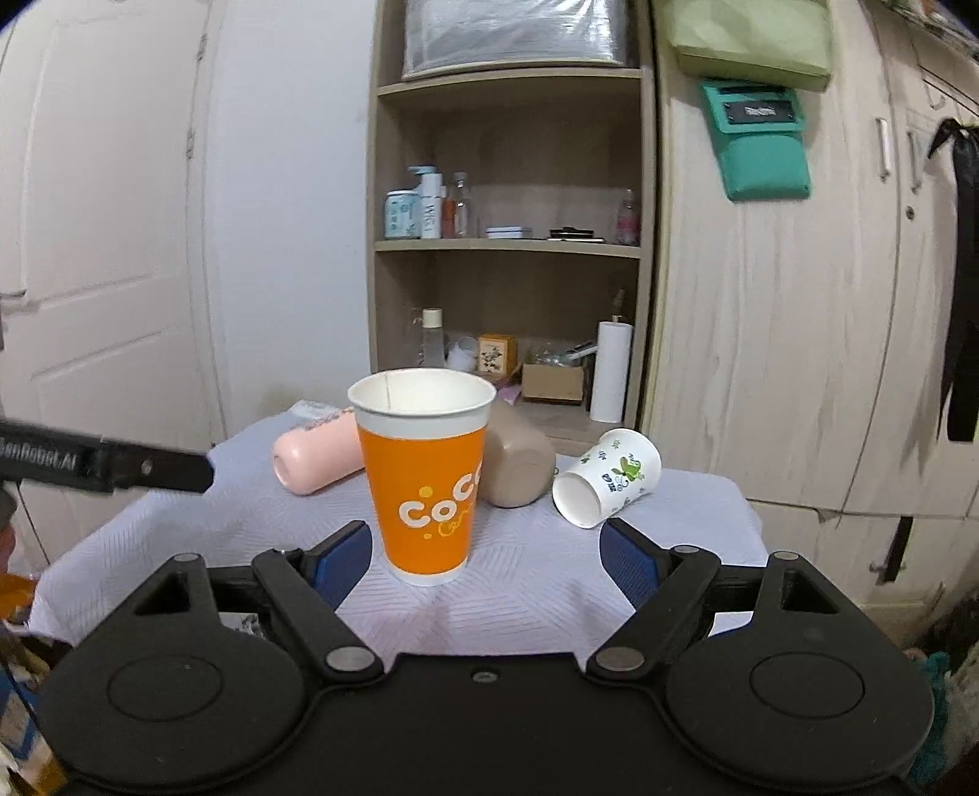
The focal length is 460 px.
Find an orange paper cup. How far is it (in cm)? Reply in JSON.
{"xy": [428, 483], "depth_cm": 26.3}
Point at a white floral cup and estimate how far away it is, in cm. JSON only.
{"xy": [605, 478], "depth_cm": 35.2}
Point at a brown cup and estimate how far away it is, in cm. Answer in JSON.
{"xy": [517, 465], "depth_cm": 37.2}
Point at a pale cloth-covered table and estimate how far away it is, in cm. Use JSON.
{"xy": [539, 581], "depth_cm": 30.9}
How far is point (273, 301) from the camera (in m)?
1.30
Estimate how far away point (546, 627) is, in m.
0.27
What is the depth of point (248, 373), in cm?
142.5
